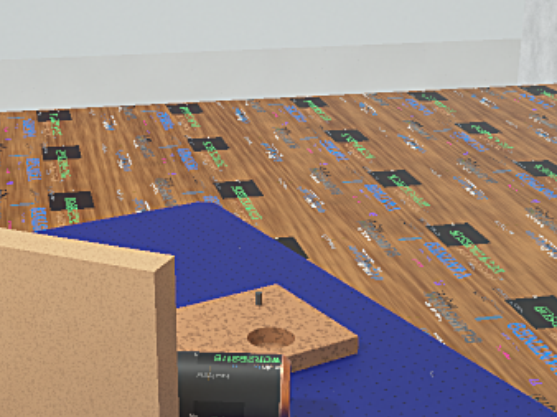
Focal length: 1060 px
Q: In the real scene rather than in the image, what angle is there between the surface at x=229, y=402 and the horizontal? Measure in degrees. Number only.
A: 66
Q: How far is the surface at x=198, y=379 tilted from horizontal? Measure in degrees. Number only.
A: 38
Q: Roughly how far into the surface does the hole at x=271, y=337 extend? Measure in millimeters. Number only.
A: 12
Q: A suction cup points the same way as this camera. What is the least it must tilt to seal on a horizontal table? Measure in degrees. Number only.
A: 70
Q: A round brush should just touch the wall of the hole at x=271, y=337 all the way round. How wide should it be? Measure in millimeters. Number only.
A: 33
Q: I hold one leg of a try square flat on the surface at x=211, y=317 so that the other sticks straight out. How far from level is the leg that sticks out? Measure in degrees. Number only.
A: 90
